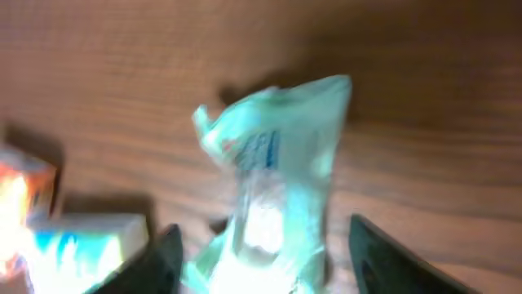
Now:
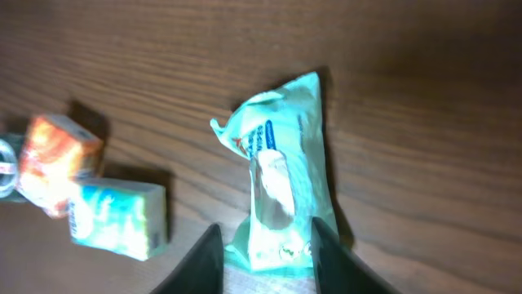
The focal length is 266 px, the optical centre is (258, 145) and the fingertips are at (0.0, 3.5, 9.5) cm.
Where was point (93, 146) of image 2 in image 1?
[44, 176]
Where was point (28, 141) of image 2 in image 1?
out of view
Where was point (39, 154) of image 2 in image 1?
out of view
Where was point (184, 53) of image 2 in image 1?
[146, 45]
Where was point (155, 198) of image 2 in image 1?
[134, 233]
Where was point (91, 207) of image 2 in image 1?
[50, 259]
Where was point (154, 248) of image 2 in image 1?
out of view
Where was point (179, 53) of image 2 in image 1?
[139, 46]
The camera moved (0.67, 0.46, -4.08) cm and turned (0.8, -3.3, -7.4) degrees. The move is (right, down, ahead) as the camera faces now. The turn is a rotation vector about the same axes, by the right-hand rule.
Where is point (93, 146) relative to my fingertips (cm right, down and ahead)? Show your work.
Match in image 1: (44, 176)
Lens distortion: small
With the camera's turn undone = (44, 176) rotated by (-0.8, 3.3, 7.4) degrees = (66, 153)
Shift in x = 66 - 93 = -27 px
Pixels from centre = 66 - 258 = -192 px
Depth = (focal length · move right - pixels from centre · move ahead) / shift = (266 · 0.67 - (-192) · (-4.08)) / (-27) = (178.22 - 783.36) / (-27) = -605.14 / (-27) = 22.4 cm
Right of the camera ≈ -14.1 cm
Down from the camera ≈ 0.1 cm
Offset = (right, down, depth) - fingertips = (-14.1, 0.1, 22.4) - (0.0, 3.5, 9.5) = (-14.1, -3.4, 12.9) cm
If I closed now, would that point be between the fingertips? no
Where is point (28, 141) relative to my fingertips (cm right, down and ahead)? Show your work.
Match in image 1: out of view, so can't triangulate
Estimated depth ≈ 21.8 cm
Right of the camera ≈ -19.1 cm
Down from the camera ≈ -0.3 cm
Offset = (right, down, depth) - fingertips = (-19.1, -0.3, 21.8) - (0.0, 3.5, 9.5) = (-19.1, -3.8, 12.3) cm
If I closed now, would that point be between the fingertips? no
